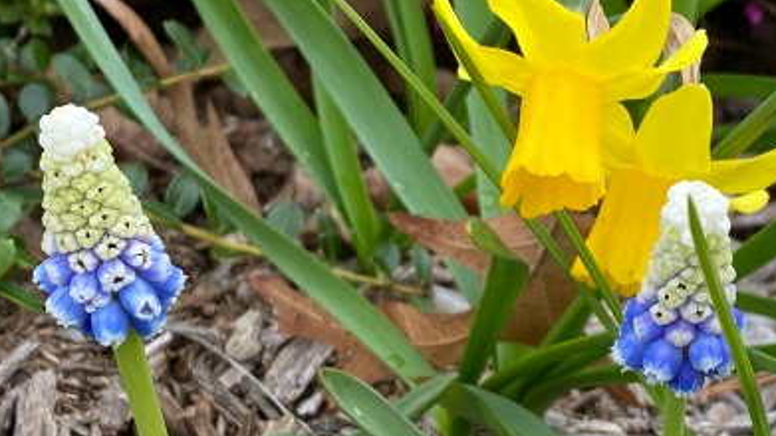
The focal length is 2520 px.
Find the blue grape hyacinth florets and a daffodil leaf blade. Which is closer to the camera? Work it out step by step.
Blue grape hyacinth florets: pixel (98, 236), depth ≈ 39.5 cm
Daffodil leaf blade: pixel (219, 195), depth ≈ 47.2 cm
Comparison: 39.5 < 47.2
Answer: blue grape hyacinth florets
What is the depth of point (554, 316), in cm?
48.0
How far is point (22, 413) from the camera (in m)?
0.511
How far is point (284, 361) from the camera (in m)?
0.544
